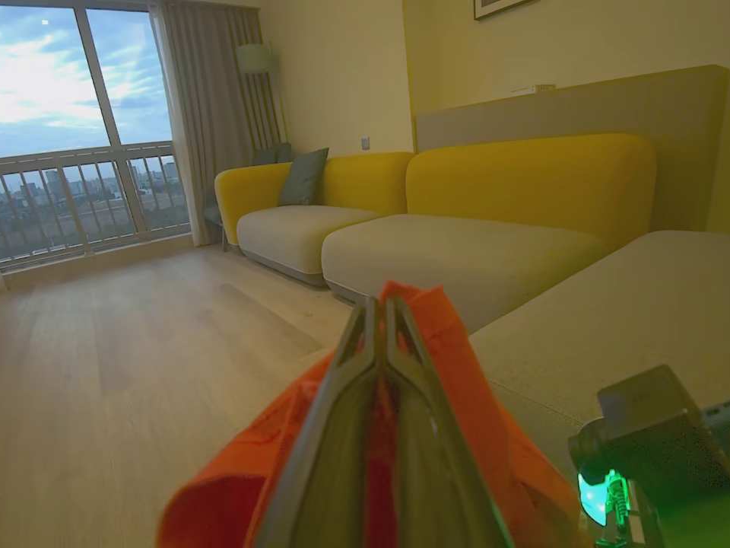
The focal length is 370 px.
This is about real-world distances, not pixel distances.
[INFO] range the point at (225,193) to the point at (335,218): 50 in
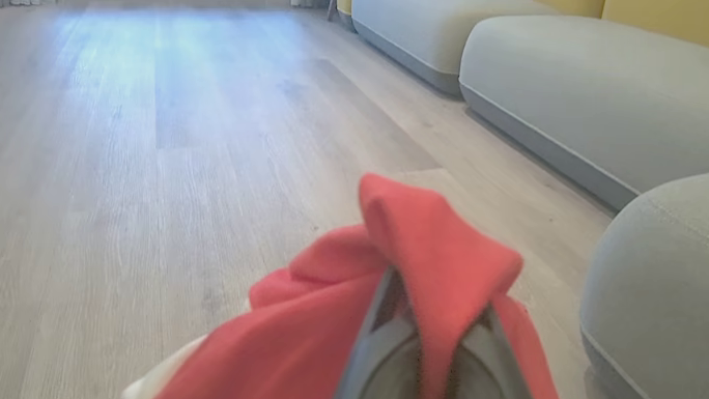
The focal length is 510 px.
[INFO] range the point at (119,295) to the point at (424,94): 55 in
